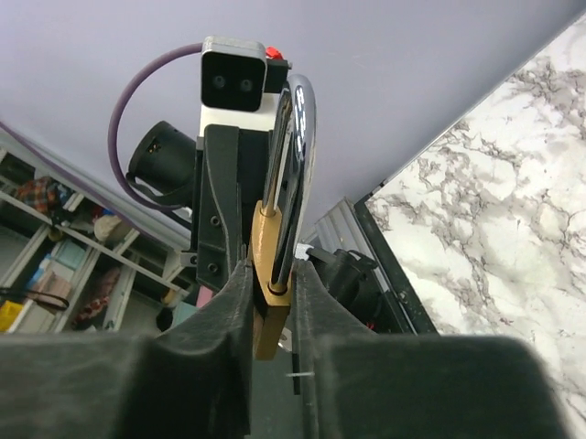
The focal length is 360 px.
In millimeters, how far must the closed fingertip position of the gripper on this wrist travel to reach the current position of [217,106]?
147

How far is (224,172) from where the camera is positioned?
213 millimetres

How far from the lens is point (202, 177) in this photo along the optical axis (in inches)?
8.89

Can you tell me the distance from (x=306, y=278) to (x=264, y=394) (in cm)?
59.6

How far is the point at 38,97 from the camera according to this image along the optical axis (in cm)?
58.5

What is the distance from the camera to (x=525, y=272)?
0.428 m

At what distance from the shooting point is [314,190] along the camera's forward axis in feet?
2.548

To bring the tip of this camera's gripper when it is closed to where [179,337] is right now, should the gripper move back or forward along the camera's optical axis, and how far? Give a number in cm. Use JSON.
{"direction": "back", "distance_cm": 7.6}

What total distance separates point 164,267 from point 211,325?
9.484 feet

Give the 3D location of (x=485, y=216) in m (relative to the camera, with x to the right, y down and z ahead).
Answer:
(0.272, -0.008, 0.510)

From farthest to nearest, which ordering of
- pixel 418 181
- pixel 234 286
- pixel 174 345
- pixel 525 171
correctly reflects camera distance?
pixel 418 181 → pixel 525 171 → pixel 234 286 → pixel 174 345

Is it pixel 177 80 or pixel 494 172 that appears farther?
pixel 177 80

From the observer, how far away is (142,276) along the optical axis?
9.177 feet

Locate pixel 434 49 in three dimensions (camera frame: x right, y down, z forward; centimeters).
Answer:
(24.6, -30.6, 63.2)

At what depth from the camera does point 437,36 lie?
2.033ft

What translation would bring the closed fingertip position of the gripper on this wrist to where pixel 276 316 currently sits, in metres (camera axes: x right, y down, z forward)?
(-0.001, 0.014, -0.024)

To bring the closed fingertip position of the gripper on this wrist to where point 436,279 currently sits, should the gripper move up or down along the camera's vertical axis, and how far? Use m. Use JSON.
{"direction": "down", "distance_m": 0.063}

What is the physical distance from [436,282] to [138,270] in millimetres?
2470

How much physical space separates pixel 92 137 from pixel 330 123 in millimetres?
435

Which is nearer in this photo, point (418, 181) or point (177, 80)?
point (177, 80)

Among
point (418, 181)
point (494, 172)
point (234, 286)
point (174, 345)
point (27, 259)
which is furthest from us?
point (27, 259)

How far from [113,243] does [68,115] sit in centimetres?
209.0

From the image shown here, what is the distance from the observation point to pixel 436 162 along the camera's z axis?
647mm

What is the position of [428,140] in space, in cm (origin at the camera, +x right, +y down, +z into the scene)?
(27.3, -16.8, 73.2)

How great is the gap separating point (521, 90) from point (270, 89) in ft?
1.762

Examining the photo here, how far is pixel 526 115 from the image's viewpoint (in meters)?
0.555

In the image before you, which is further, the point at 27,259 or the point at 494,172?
the point at 27,259
